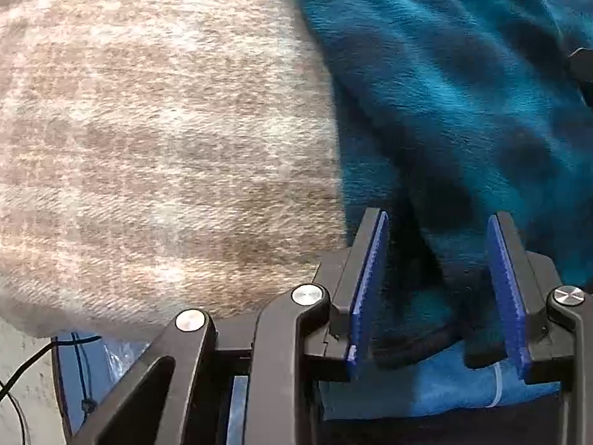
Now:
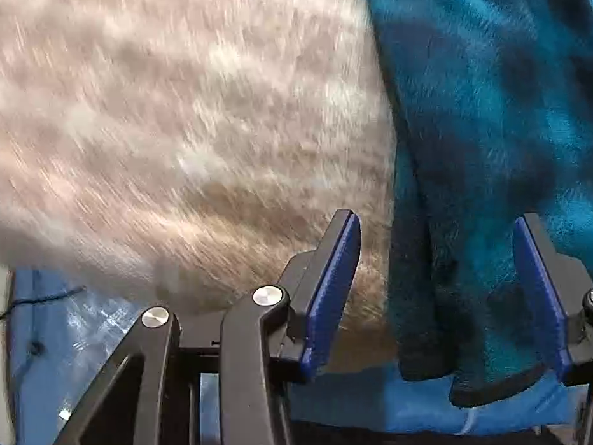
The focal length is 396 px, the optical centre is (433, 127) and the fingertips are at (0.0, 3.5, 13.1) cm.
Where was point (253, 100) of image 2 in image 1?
[205, 149]
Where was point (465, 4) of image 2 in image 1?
[395, 5]
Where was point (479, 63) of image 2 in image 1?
[424, 59]
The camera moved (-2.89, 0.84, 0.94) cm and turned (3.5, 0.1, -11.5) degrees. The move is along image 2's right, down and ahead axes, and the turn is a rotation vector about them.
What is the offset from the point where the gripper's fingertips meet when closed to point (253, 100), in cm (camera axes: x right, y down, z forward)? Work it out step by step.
Same point in image 1: (205, 149)
Lens distortion: too large to triangulate
Depth ≈ 13.2 cm
Right of the camera ≈ -6.5 cm
Down from the camera ≈ -1.0 cm
From the fingertips = (right, down, depth) - fingertips = (-6.5, -1.0, 13.2) - (0.0, 3.5, 13.1) = (-6.5, -4.5, 0.1) cm
Between the fingers? no
